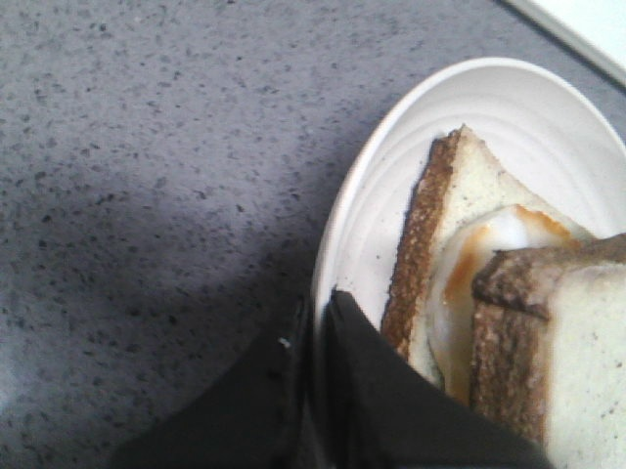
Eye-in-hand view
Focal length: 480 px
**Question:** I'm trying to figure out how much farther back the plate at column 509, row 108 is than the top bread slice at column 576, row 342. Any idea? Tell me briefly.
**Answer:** Close to 53 millimeters.

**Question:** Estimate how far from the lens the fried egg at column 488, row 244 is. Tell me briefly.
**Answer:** The depth is 157 millimeters.

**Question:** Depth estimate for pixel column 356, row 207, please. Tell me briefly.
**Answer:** Depth: 155 millimeters.

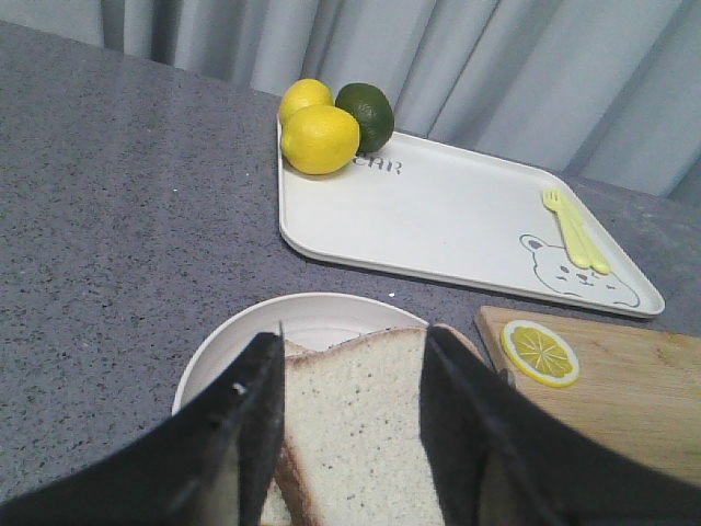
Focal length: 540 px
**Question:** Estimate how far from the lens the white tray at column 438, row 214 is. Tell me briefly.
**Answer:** The depth is 533 millimeters.

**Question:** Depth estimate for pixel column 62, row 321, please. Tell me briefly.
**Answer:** Depth: 301 millimeters.

